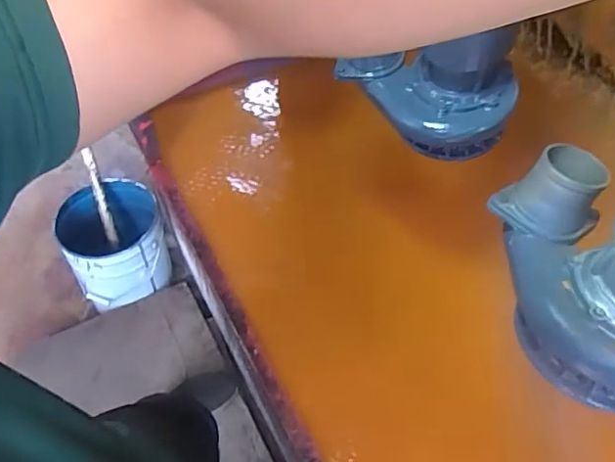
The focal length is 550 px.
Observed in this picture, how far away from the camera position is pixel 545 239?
60.3 cm

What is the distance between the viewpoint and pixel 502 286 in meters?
1.209

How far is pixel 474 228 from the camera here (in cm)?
124.6

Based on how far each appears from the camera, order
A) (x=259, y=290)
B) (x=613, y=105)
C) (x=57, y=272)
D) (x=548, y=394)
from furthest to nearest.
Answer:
(x=57, y=272)
(x=613, y=105)
(x=259, y=290)
(x=548, y=394)

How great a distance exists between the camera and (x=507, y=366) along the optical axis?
119.2 cm

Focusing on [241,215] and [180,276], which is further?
[180,276]

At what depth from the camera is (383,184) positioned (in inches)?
52.30

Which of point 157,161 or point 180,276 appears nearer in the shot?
point 157,161

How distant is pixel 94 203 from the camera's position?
5.323 feet

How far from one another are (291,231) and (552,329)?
82.0 cm

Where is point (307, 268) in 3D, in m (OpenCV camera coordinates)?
(-0.001, 0.091, 1.326)

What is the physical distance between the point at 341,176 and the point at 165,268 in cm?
67.0

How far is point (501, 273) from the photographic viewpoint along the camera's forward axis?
1213 mm

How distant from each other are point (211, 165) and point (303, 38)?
4.023 feet

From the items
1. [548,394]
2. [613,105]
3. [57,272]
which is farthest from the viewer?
[57,272]

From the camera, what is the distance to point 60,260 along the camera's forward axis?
5.962ft

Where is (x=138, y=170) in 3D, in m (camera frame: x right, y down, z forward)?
(-0.644, -0.229, 2.069)

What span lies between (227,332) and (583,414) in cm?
86.7

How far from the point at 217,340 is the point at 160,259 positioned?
294mm

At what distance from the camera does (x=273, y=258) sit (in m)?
1.338

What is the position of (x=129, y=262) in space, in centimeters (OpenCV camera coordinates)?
(-48.6, 8.7, 148.2)

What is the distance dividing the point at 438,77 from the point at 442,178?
0.557m

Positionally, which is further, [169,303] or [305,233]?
[169,303]
